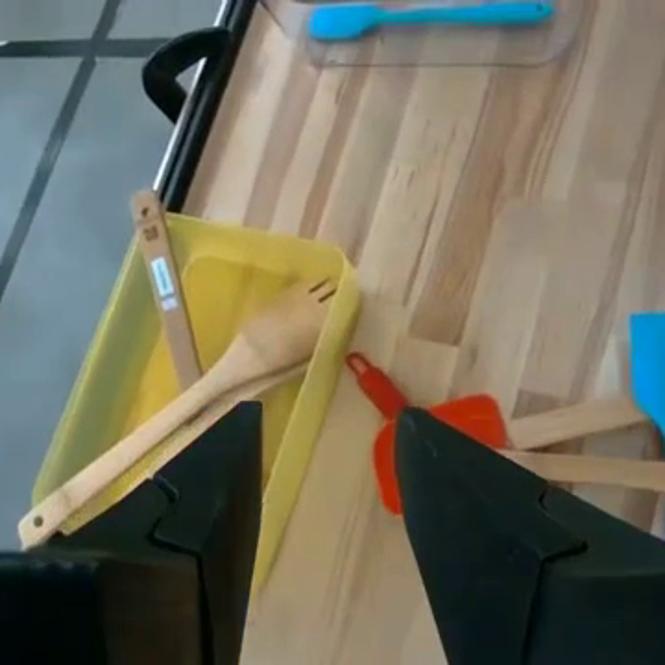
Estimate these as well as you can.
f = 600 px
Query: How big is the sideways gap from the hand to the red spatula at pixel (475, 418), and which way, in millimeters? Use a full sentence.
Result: Laterally, the red spatula at pixel (475, 418) lies away from the gripper tips by 114 mm to the right.
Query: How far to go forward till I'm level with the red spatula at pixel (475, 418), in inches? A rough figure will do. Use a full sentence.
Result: Depth-wise, along the approach, the red spatula at pixel (475, 418) lies in front of the fingers by 9 in.
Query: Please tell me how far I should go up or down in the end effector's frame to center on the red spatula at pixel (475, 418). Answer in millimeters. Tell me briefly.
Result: It's 117 mm down.
